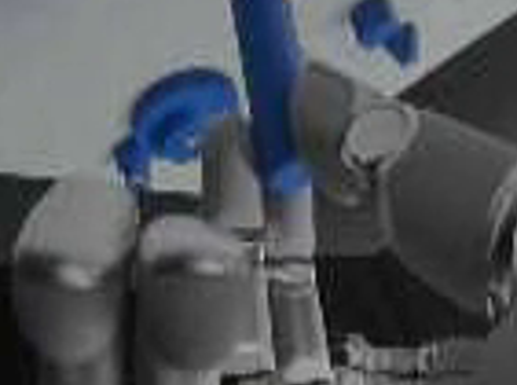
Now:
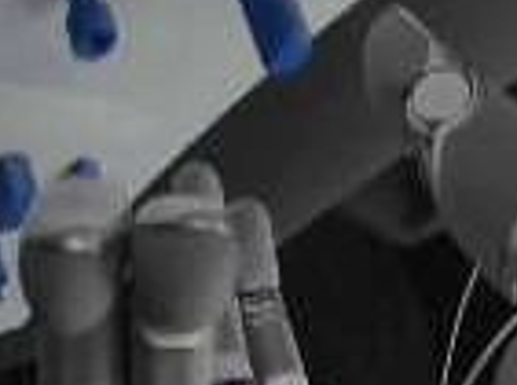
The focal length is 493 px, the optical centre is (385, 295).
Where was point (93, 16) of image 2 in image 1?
out of view
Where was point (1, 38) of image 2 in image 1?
out of view
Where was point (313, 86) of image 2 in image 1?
out of view
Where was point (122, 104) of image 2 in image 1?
out of view
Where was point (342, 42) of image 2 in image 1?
out of view
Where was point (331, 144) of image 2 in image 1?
out of view
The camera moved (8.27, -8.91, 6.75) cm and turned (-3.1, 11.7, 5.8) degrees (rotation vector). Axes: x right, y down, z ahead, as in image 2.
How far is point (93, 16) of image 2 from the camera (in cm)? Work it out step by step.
Same point in image 1: out of view, so can't triangulate
Depth by eye ≈ 10.9 cm
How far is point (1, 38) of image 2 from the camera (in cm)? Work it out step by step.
Same point in image 1: out of view, so can't triangulate
Depth by eye ≈ 11.3 cm
